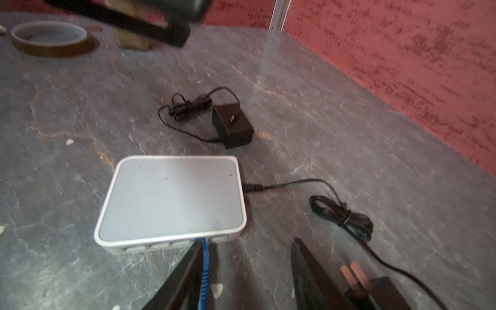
Would a small rightward shift of the gripper, as seen by the wrist camera, take it toward or away from the tape roll seen at (x=40, y=38)?
(A) toward
(B) away from
Answer: (B) away from
Rotating the picture 90 degrees counterclockwise, which would sit farther left, the tape roll seen at (x=40, y=38) or the black power lead seen at (x=333, y=211)?
(A) the tape roll
(B) the black power lead
Answer: (A) the tape roll
In the horizontal range covered by the black power lead seen at (x=333, y=211) and the tape roll seen at (x=40, y=38), is the black power lead seen at (x=333, y=211) at the right or left end?
(A) right
(B) left
Answer: (A) right
To slide the black power lead seen at (x=333, y=211) away from the centre of the photo, which side of it should you push on, left or right?
(A) left
(B) right
Answer: (A) left
Scanning this photo from bottom to top, which do you reach first, the tape roll seen at (x=40, y=38) or the black power lead seen at (x=333, y=211)?
(A) the black power lead
(B) the tape roll
Answer: (A) the black power lead
